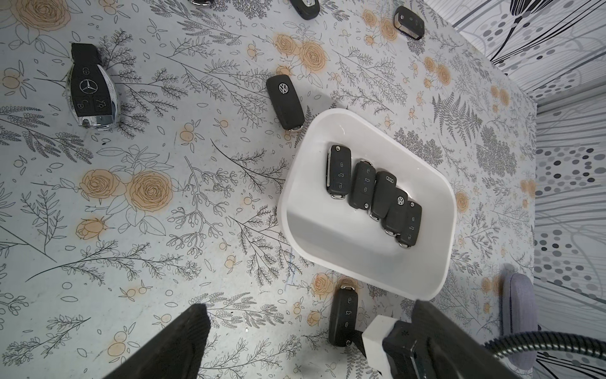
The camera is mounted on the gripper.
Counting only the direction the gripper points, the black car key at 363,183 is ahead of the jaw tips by 21.0 cm.
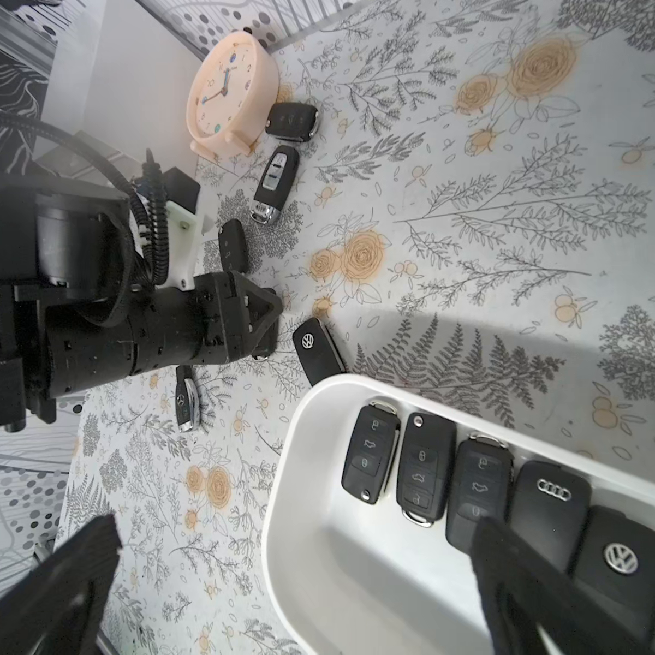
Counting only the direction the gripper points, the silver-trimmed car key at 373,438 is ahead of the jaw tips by 14.6 cm.
